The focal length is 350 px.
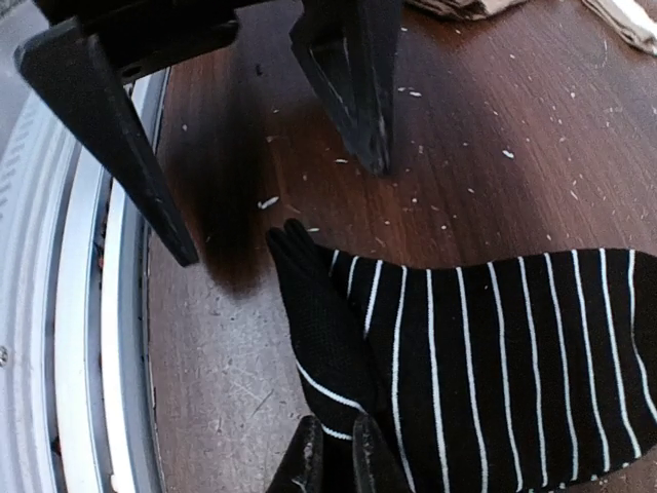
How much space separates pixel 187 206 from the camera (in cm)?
13.3

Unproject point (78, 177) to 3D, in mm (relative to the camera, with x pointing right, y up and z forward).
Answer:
(-132, 35, 145)

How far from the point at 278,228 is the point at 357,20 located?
7.6cm

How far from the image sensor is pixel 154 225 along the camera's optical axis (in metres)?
0.086

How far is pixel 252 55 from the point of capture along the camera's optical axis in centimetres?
16.8

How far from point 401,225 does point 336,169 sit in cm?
3.4

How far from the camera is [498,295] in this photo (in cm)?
10.8

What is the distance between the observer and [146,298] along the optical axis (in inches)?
4.71

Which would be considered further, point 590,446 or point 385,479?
point 590,446

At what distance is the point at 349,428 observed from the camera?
0.087 m

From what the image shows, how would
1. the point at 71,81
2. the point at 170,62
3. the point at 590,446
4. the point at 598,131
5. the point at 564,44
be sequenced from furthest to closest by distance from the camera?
1. the point at 564,44
2. the point at 598,131
3. the point at 170,62
4. the point at 590,446
5. the point at 71,81

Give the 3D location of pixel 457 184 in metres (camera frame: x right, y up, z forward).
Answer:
(0.048, 0.023, 0.128)

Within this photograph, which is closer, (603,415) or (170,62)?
(603,415)

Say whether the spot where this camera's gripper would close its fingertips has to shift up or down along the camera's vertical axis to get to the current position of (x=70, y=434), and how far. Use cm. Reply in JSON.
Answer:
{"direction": "down", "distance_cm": 2.3}

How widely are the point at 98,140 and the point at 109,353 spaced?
8.7cm

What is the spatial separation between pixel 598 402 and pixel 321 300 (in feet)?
0.343

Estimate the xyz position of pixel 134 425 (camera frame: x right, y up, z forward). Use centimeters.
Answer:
(-7.3, -6.7, 10.2)

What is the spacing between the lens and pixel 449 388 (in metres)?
0.098

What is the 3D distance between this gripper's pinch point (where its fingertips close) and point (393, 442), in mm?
18

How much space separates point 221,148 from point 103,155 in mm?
77

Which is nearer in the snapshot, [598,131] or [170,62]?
[170,62]

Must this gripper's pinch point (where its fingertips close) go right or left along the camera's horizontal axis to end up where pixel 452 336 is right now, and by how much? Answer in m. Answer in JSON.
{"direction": "right", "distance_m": 0.036}

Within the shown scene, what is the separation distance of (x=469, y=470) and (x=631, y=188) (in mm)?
143

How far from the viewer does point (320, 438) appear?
0.250ft

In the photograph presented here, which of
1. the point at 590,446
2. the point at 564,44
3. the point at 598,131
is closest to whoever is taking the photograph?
the point at 590,446

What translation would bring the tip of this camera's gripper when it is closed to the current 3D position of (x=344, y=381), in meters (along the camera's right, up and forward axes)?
(0.002, 0.014, 0.005)

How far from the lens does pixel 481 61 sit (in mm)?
156
